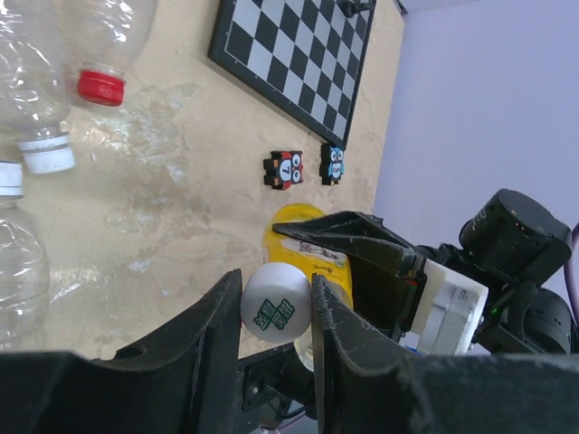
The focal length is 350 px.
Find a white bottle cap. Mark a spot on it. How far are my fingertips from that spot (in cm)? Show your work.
Where the fingertips would meet: at (275, 278), depth ~ 14.8 cm
White bottle cap: at (11, 171), depth ~ 22.4 cm
Ahead = object depth - fingertip depth = 22.4 - 14.8 = 7.6 cm
Right of the fingertips ~ -17.4 cm
Down from the fingertips ~ -5.6 cm
Distance = sqrt(ahead**2 + right**2 + down**2) = sqrt(7.6**2 + (-17.4)**2 + (-5.6)**2) = 19.8 cm
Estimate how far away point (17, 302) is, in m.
0.23
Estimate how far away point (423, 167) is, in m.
0.78
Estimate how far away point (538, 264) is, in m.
0.28
